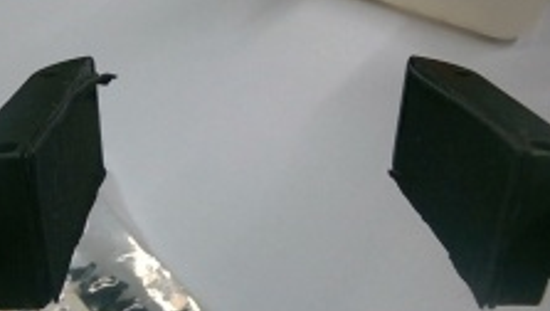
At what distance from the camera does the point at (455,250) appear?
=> 0.095 m.
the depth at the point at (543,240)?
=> 0.083 m.
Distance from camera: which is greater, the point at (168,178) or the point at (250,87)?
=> The point at (250,87).
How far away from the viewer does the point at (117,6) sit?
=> 0.400 m.
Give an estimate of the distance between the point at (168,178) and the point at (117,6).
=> 0.180 m.
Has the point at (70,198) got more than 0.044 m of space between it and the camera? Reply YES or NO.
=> YES.
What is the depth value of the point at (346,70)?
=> 0.372 m.
